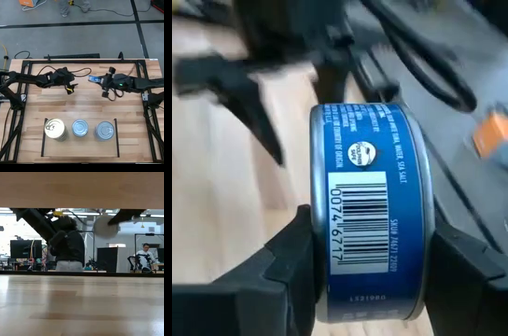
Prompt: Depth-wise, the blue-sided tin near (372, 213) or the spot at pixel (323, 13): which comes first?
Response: blue-sided tin near (372, 213)

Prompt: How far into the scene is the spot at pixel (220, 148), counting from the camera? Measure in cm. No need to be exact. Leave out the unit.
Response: 36

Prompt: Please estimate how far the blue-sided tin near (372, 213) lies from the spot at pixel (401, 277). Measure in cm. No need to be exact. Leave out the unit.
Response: 2

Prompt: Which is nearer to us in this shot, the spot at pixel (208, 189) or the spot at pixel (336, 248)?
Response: spot at pixel (336, 248)

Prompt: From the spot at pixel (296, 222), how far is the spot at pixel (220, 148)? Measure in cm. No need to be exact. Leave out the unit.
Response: 30

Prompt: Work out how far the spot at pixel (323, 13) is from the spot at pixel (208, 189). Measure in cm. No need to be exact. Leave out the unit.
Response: 21

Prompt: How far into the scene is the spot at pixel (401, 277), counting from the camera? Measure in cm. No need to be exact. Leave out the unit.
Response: 9

